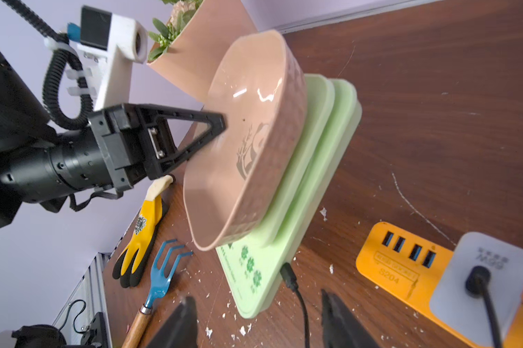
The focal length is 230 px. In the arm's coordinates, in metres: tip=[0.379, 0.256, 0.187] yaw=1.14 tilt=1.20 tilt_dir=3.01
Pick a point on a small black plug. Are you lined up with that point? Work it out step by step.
Small black plug: pixel (480, 274)
Where the gripper would land, going straight down: (376, 341)
Error right in the image ≈ 0.076 m
Error up in the image ≈ 0.019 m
Image right, in the arm's axes = (cos(yaw), sin(yaw)) = (cos(1.14), sin(1.14)) = (0.418, 0.909)
Image up, in the arm's axes = (-sin(yaw), cos(yaw)) = (-0.909, 0.418)
Move = error right × image right + error up × image up = 0.076 × (0.418, 0.909) + 0.019 × (-0.909, 0.418) = (0.014, 0.077) m
Goal = tip + move = (0.379, 0.256) + (0.014, 0.077) = (0.393, 0.333) m
Distance to move = √(0.014² + 0.077²) = 0.078 m
Lined up (within 0.02 m)? 0.078 ≥ 0.02, so no
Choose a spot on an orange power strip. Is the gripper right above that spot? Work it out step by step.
Orange power strip: pixel (401, 261)
Where the gripper would land, going straight down: (376, 341)
Error right in the image ≈ 0.041 m
Error up in the image ≈ 0.047 m
Image right, in the arm's axes = (cos(yaw), sin(yaw)) = (cos(1.14), sin(1.14)) = (0.418, 0.909)
Image up, in the arm's axes = (-sin(yaw), cos(yaw)) = (-0.909, 0.418)
Move = error right × image right + error up × image up = 0.041 × (0.418, 0.909) + 0.047 × (-0.909, 0.418) = (-0.026, 0.057) m
Goal = tip + move = (0.379, 0.256) + (-0.026, 0.057) = (0.353, 0.313) m
Distance to move = √((-0.026)² + 0.057²) = 0.063 m
Lined up (within 0.02 m)? 0.063 ≥ 0.02, so no
